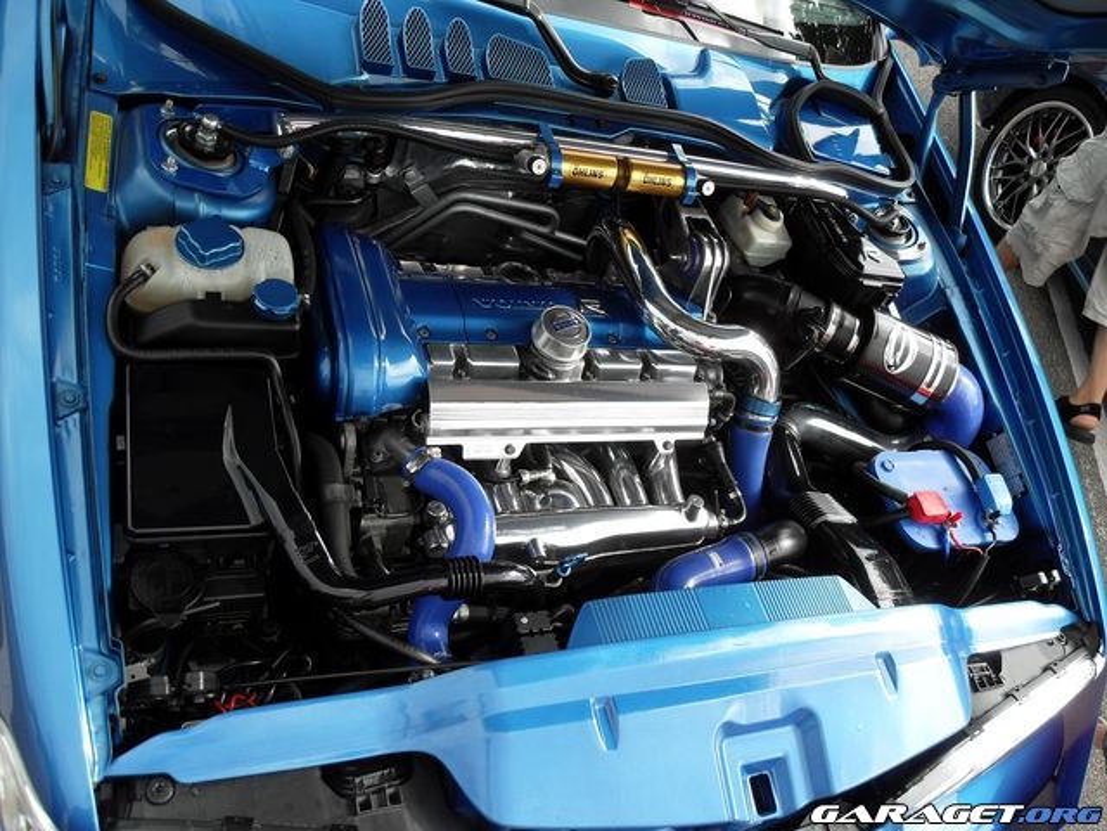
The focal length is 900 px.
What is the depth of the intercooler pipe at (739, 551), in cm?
135.6
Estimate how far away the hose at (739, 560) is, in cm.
135.6
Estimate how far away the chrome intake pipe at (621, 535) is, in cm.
129.9
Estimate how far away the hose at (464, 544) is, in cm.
115.2
